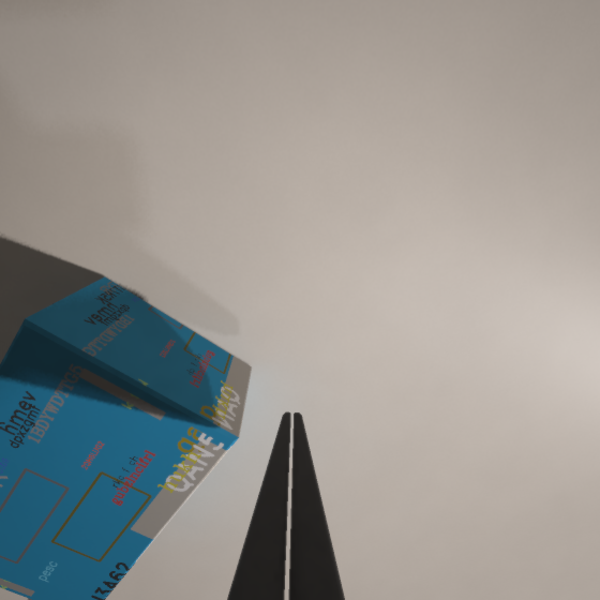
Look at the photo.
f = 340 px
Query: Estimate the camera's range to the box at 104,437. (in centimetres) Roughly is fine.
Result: The camera is 8 centimetres from the box at 104,437.
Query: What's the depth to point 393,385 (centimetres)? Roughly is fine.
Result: Approximately 12 centimetres.
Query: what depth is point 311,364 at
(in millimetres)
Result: 113 millimetres.
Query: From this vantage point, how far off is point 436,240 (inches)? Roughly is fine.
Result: Roughly 4 inches from the viewpoint.
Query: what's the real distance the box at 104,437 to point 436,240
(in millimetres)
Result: Around 100 millimetres, point to point.
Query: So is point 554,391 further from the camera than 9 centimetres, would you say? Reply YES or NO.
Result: YES
